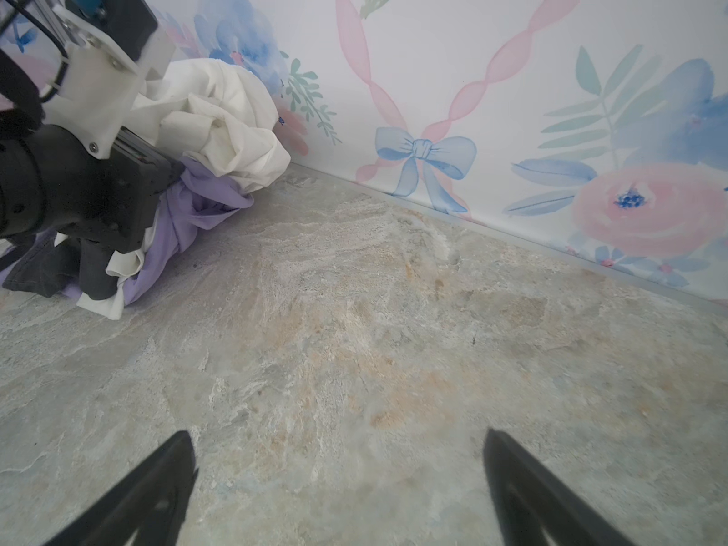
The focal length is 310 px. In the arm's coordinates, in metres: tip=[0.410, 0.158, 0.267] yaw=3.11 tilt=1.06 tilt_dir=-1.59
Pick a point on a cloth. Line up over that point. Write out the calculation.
Cloth: at (206, 114)
Going straight down, the gripper lands at: (345, 479)
Offset right in the image ≈ -0.121 m
Offset up in the image ≈ 0.265 m
Image right, in the arm's axes = (cos(yaw), sin(yaw)) = (cos(3.11), sin(3.11)) = (-1.000, 0.032)
Image up, in the arm's axes = (-sin(yaw), cos(yaw)) = (-0.032, -1.000)
Move = offset right × image right + offset up × image up = -0.121 × (-1.000, 0.032) + 0.265 × (-0.032, -1.000) = (0.113, -0.269) m
Goal = tip + move = (0.410, 0.158) + (0.113, -0.269) = (0.523, -0.111) m
Length of the move = √(0.113² + (-0.269)²) = 0.292 m
Lined up already (within 0.02 m)? 0.292 ≥ 0.02, so no
